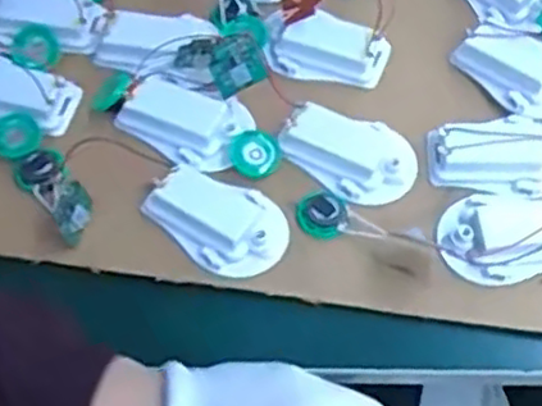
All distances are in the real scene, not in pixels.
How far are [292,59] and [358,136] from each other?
6.7 centimetres

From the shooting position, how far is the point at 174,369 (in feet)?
1.253

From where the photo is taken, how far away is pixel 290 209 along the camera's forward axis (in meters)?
0.468

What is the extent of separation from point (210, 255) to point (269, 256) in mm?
32

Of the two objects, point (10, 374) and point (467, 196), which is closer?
point (10, 374)

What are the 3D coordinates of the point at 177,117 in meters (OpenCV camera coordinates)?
(-0.053, -0.049, 0.486)

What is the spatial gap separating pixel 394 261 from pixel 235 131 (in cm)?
11.7

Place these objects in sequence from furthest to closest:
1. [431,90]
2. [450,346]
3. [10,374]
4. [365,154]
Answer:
[431,90], [365,154], [450,346], [10,374]

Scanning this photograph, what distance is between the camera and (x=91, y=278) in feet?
1.463

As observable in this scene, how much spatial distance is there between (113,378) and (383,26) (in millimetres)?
271

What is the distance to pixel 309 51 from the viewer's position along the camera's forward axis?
0.512 m

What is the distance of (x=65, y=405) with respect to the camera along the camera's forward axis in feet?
1.156

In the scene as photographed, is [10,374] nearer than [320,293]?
Yes

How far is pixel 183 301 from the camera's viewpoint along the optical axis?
43.5 cm

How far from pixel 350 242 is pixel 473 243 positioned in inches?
2.57

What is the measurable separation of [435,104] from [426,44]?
0.037m

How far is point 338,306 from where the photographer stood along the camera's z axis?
1.468 ft

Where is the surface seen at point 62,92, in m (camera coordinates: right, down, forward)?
(-0.120, -0.063, 0.493)

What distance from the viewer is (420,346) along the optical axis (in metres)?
0.435

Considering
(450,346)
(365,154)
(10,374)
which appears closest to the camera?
(10,374)

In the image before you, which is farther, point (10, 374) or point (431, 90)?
point (431, 90)

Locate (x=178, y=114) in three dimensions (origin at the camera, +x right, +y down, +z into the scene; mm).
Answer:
(-53, -50, 487)

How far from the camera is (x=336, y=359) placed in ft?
1.420
